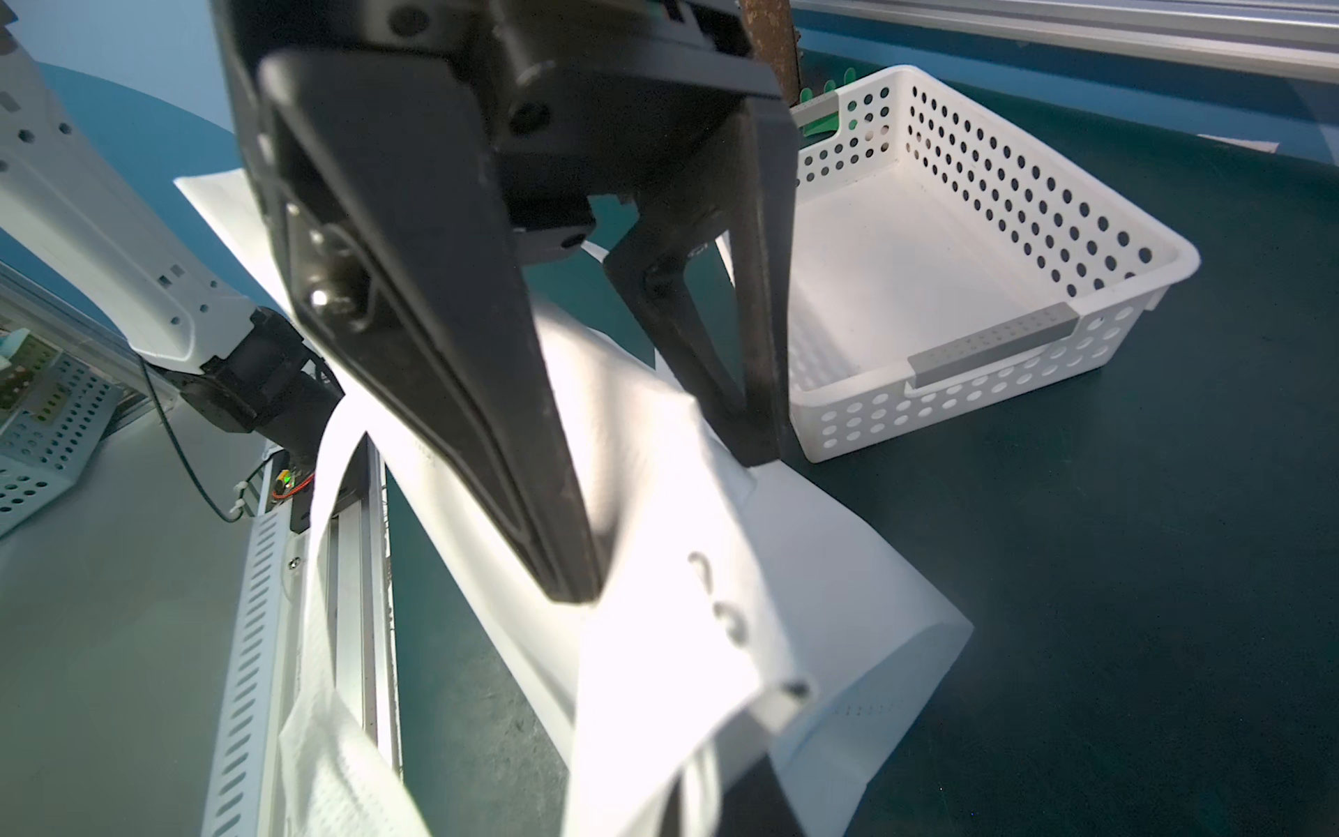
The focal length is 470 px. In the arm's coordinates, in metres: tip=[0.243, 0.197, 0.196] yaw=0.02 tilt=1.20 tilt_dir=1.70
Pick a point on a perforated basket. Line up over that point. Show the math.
Perforated basket: pixel (1188, 261)
Spot straight below the gripper: (774, 769)
Offset right in the image: about 0.239 m
Offset up in the image: about 0.178 m
Image right, in the arm's axes = (cos(yaw), sin(yaw)) = (cos(0.02), sin(0.02)) = (1.000, 0.020)
Image up, in the arm's axes = (-sin(yaw), cos(yaw)) = (-0.020, 1.000)
Move = offset right * image right + offset up * image up = 0.239 * (1.000, 0.020) + 0.178 * (-0.020, 1.000) = (0.235, 0.183) m
Goal = tip + move = (0.243, 0.197) + (0.235, 0.183) = (0.478, 0.380) m
Length of the move = sqrt(0.235^2 + 0.183^2) = 0.298 m
Lined up before the move (within 0.02 m)? 0.298 >= 0.02, so no
